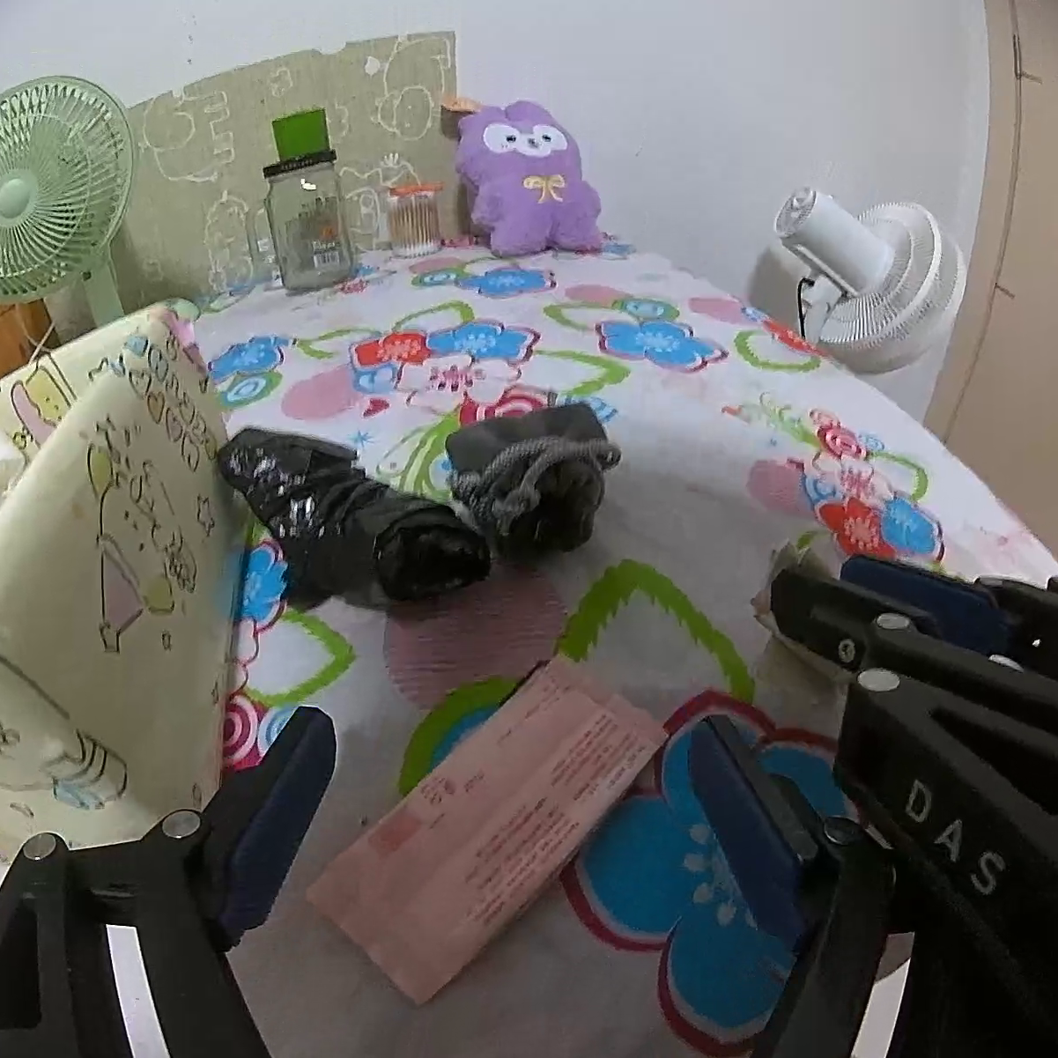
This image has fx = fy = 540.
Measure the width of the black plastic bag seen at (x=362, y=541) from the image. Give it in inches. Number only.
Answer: 2.0
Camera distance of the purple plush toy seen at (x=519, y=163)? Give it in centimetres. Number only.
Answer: 43.6
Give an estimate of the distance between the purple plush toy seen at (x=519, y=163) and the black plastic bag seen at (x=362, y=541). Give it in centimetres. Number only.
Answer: 49.8
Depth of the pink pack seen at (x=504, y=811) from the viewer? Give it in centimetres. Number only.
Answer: 11.8
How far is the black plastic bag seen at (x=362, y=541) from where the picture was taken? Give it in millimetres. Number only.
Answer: 151
